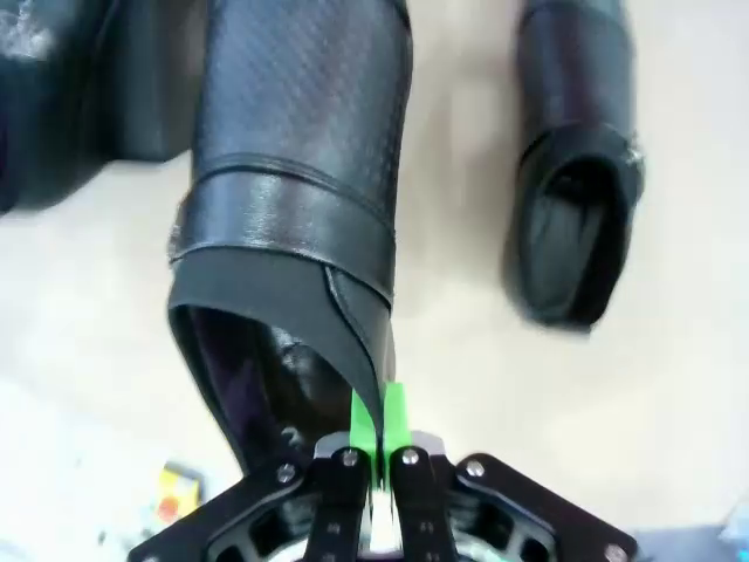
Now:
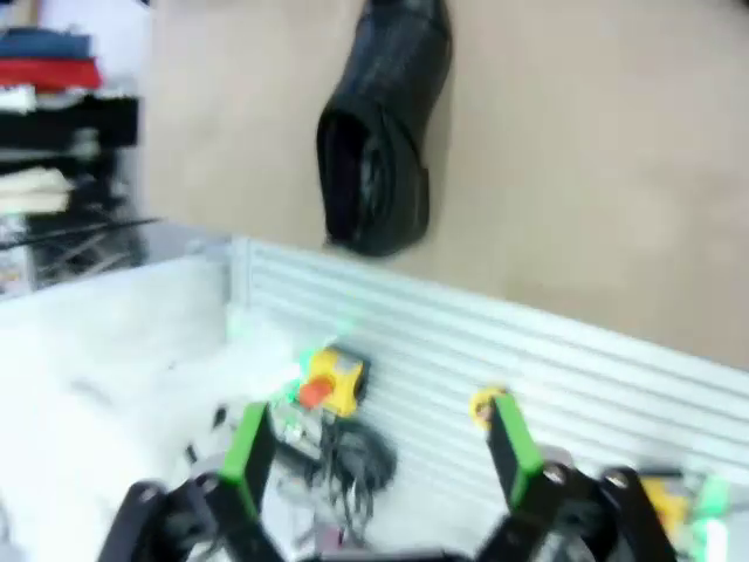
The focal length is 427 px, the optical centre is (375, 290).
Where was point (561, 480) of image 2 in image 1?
on the gripper
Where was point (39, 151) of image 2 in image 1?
out of view
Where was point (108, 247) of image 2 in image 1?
out of view
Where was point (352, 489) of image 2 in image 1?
out of view
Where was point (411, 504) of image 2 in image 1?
out of view
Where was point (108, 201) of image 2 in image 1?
out of view
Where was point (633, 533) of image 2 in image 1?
on the gripper
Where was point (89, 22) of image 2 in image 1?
out of view
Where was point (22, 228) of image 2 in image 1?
out of view
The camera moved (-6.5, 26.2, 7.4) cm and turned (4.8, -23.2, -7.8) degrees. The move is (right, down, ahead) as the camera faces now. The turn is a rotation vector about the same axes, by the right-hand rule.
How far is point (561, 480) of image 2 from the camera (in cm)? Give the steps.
In image 1: it moves with the camera, so can't triangulate
Depth ≈ 9.8 cm
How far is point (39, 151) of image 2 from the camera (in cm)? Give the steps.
In image 1: out of view, so can't triangulate
Depth ≈ 103.7 cm
